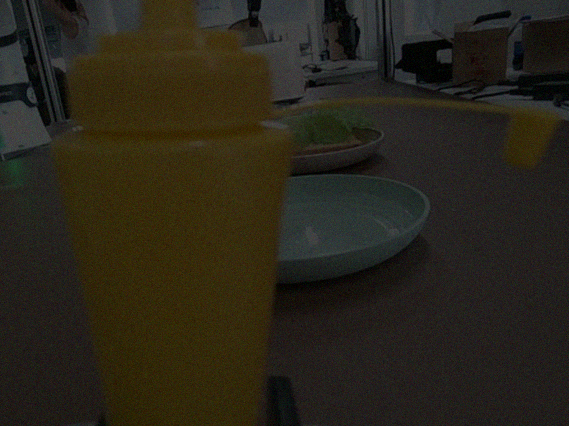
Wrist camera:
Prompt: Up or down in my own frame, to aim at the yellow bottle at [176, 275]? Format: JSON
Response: {"result": "up"}

